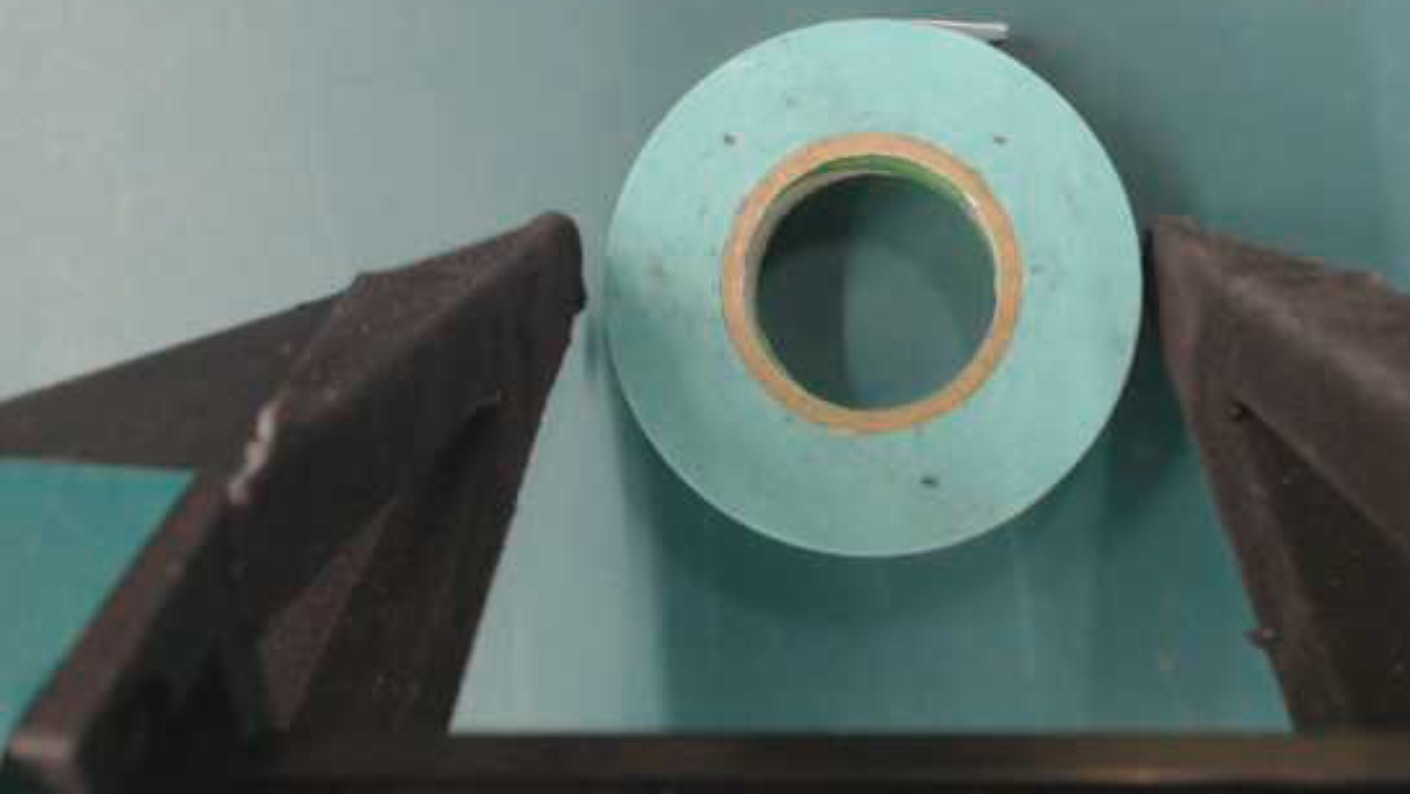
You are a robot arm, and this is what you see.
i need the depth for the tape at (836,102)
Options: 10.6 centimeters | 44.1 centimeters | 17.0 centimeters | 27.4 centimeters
17.0 centimeters
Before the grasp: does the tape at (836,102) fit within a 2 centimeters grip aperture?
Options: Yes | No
No
